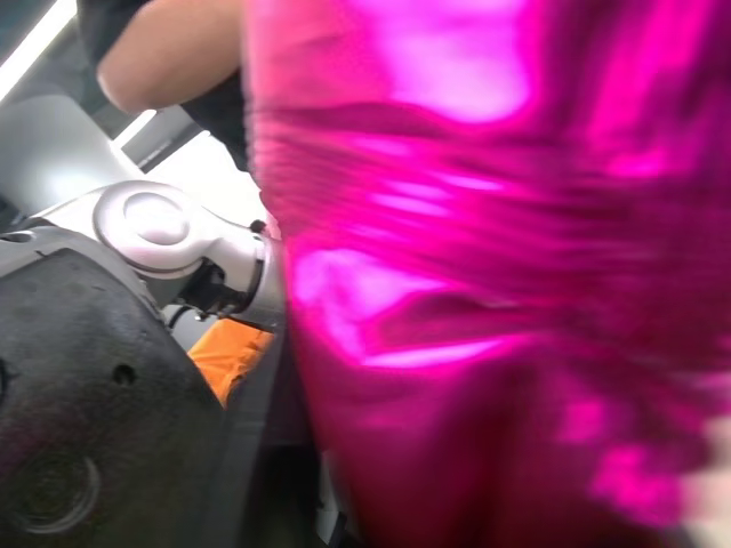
The 3D distance between pixel (326, 530) and pixel (181, 18) comes to 20.6 in.
The 3D distance between pixel (712, 80) and pixel (714, 218) comes to 0.9 in.
The 3D distance between pixel (719, 305) and pixel (659, 344) comes to 0.4 in.
